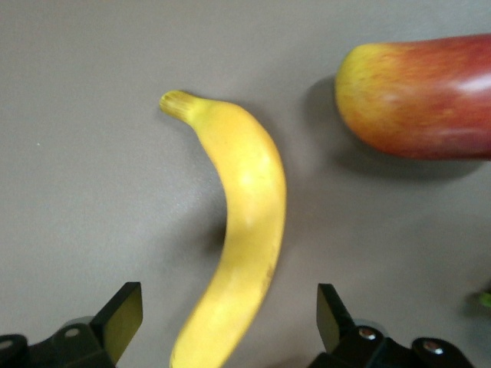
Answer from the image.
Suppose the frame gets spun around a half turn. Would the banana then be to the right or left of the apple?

right

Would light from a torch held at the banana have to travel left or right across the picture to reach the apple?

right

